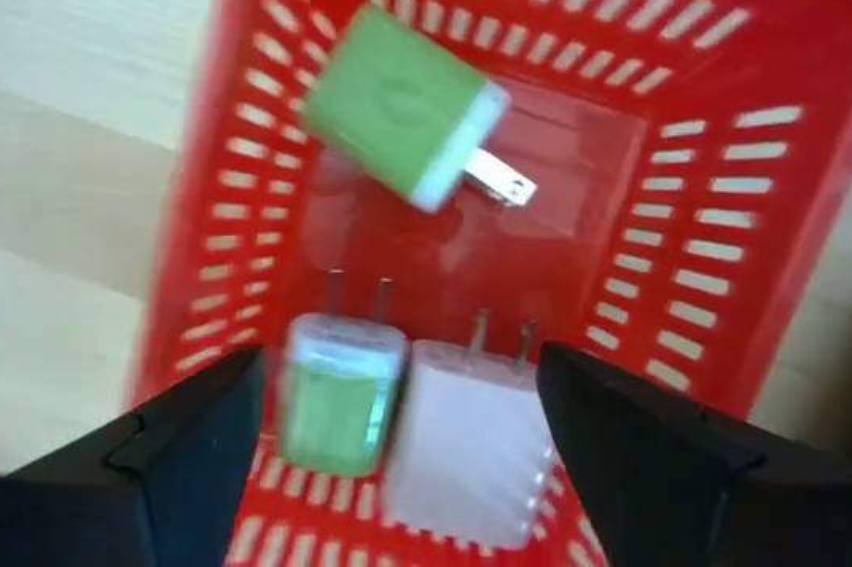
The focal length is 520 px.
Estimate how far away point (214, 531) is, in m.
0.080
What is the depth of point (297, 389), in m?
0.125
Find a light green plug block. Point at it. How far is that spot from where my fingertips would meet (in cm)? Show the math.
Where the fingertips would meet: at (411, 366), depth ≈ 10.9 cm
Light green plug block: at (400, 104), depth ≈ 11.0 cm
Forward = object depth - fingertip depth = 11.0 - 10.9 = 0.1 cm
Right of the fingertips ≈ -0.2 cm
Down from the fingertips ≈ -5.6 cm
Straight-line distance = √(forward² + right² + down²) = √(0.1² + (-0.2)² + (-5.6)²) = 5.6 cm
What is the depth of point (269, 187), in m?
0.125
